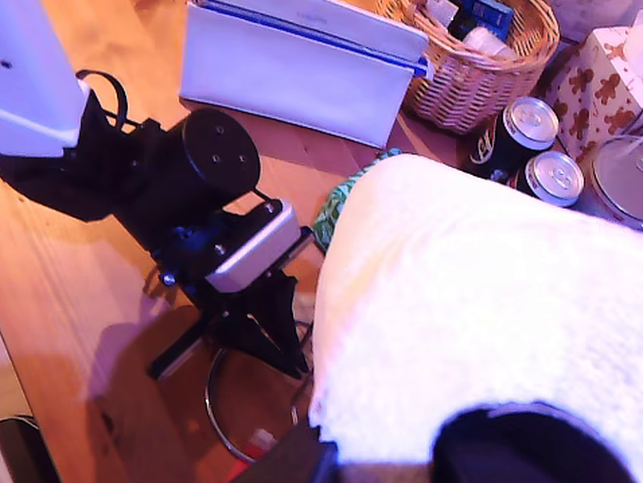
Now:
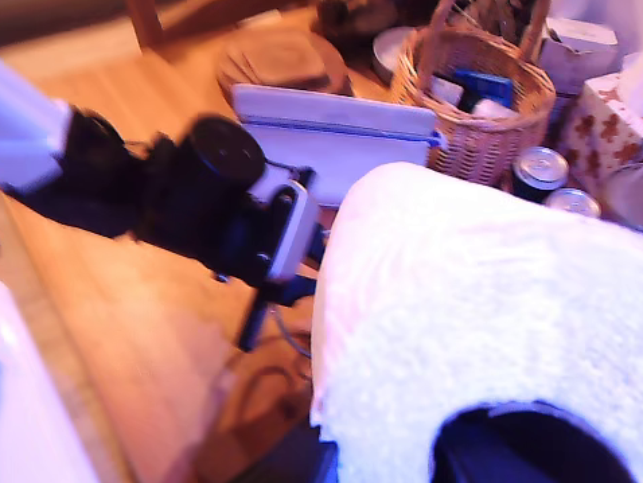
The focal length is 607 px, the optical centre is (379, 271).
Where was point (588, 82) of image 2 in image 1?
[596, 32]
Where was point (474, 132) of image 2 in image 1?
[465, 67]
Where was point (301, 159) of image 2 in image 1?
[265, 61]
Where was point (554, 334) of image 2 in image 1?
moved
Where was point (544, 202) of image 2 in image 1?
[529, 165]
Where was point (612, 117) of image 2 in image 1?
[613, 77]
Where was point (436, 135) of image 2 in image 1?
[423, 62]
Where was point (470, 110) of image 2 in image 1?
[463, 39]
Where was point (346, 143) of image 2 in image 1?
[319, 52]
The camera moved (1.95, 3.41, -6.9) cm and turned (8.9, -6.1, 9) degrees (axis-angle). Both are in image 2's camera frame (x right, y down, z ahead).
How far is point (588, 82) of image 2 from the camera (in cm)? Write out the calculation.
Match in image 1: (596, 32)
Lens distortion: small
With the camera's turn undone = (596, 32) rotated by (-8.9, 6.1, -9) degrees = (625, 93)
Disparity in x = 625 - 588 = 37 px
Pixels from centre = 625 - 379 = 246 px
Depth = (focal length × move right - pixels from centre × move ahead) / disparity = (607 × 1.95 - 246 × (-6.9)) / 37 = (1183.65 - (-1697.4)) / 37 = 2881.05 / 37 = 77.9 cm
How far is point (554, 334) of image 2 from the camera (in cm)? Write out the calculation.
Match in image 1: it moved, so can't triangulate
Depth ≈ 8.9 cm
